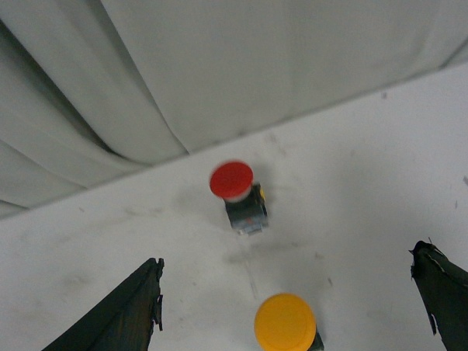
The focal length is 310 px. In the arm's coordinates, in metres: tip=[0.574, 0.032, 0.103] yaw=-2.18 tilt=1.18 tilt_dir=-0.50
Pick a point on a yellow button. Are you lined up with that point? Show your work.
Yellow button: pixel (285, 321)
Going straight down, the gripper lands at: (305, 332)
Error right in the picture ≈ -0.012 m
Error up in the picture ≈ 0.006 m
Picture right, in the arm's axes = (cos(yaw), sin(yaw)) = (cos(-2.18), sin(-2.18)) = (-0.572, -0.820)
Picture up, in the arm's axes = (-sin(yaw), cos(yaw)) = (0.820, -0.572)
Move = error right * picture right + error up * picture up = -0.012 * (-0.572, -0.820) + 0.006 * (0.820, -0.572) = (0.012, 0.006) m
Target = tip + move = (0.574, 0.032) + (0.012, 0.006) = (0.586, 0.038) m
Distance to move = sqrt(0.012^2 + 0.006^2) = 0.013 m
Lined up (within 0.02 m)? 0.013 < 0.02, so yes
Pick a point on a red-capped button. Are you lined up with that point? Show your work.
Red-capped button: pixel (231, 178)
Going straight down, the gripper lands at: (305, 332)
Error right in the picture ≈ -0.049 m
Error up in the picture ≈ 0.122 m
Picture right, in the arm's axes = (cos(yaw), sin(yaw)) = (cos(-2.18), sin(-2.18)) = (-0.572, -0.820)
Picture up, in the arm's axes = (-sin(yaw), cos(yaw)) = (0.820, -0.572)
Move = error right * picture right + error up * picture up = -0.049 * (-0.572, -0.820) + 0.122 * (0.820, -0.572) = (0.128, -0.030) m
Target = tip + move = (0.574, 0.032) + (0.128, -0.030) = (0.702, 0.002) m
Distance to move = sqrt(0.128^2 + (-0.030)^2) = 0.131 m
Lined up (within 0.02 m)? 0.131 >= 0.02, so no
